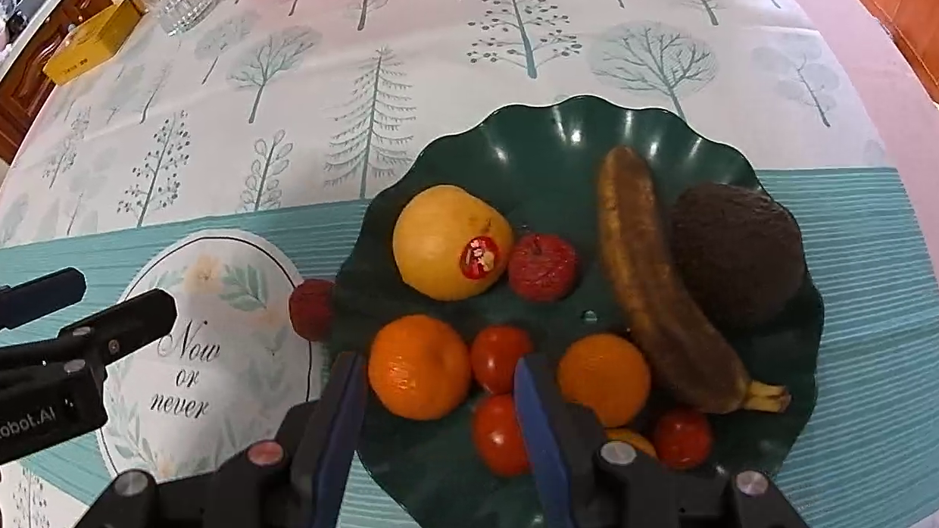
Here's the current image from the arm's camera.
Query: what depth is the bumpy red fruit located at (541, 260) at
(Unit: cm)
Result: About 20.5 cm
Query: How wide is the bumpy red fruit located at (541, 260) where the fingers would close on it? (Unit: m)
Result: About 0.031 m
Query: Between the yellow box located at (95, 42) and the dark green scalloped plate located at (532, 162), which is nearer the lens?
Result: The dark green scalloped plate
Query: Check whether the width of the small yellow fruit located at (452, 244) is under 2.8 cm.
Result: No
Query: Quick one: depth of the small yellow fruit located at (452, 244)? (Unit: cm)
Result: About 20.0 cm
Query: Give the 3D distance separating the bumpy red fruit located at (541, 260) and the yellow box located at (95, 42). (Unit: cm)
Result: About 71.0 cm
